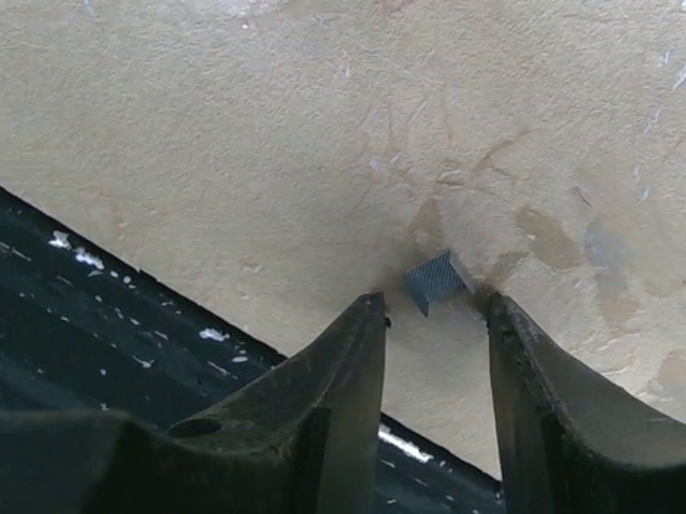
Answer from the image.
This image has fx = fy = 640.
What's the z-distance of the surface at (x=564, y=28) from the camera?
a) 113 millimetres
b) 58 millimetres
a
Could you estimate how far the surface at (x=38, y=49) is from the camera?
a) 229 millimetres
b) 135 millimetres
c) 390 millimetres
b
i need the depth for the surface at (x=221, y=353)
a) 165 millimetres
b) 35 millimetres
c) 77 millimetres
a
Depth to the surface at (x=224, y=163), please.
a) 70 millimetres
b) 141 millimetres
b
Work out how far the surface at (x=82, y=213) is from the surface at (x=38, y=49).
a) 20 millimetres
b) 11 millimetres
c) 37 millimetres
c
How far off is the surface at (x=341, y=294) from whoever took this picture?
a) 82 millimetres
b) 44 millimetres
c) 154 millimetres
c
